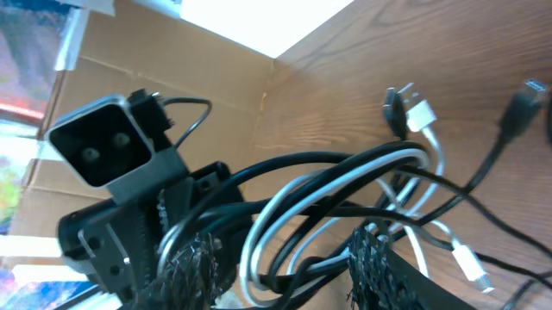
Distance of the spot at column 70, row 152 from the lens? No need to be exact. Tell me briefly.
Along the camera's viewing axis, the spot at column 70, row 152 is 0.16 meters out.
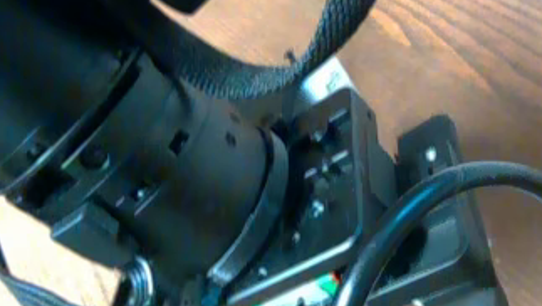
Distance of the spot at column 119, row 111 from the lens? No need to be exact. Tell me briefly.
Along the camera's viewing axis, the spot at column 119, row 111 is 0.13 meters out.
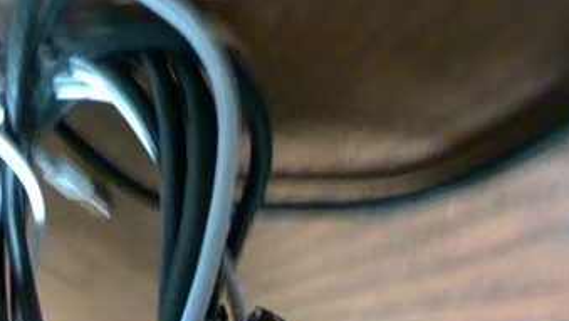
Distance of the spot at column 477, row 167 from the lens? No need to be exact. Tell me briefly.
Along the camera's viewing axis, the spot at column 477, row 167 is 0.09 meters out.
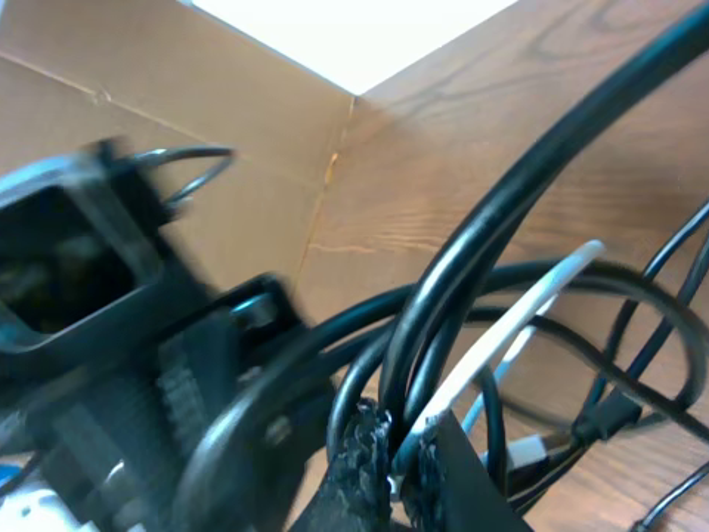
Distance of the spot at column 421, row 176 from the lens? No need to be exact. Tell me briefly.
Along the camera's viewing axis, the spot at column 421, row 176 is 0.67 meters out.
